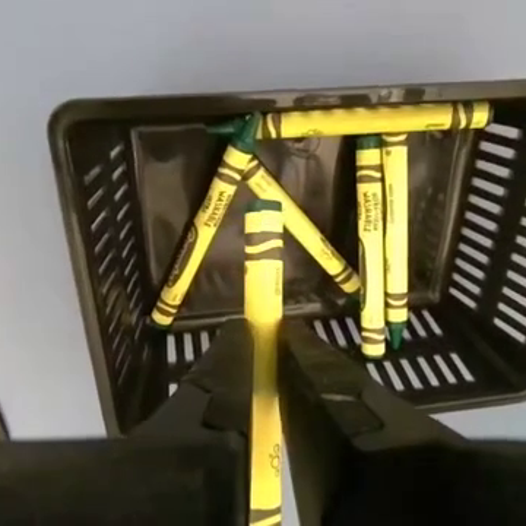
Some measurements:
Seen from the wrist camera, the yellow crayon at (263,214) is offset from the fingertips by 2 millimetres left.
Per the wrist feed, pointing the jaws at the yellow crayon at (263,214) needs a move up.
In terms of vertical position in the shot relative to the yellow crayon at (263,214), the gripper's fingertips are further down.
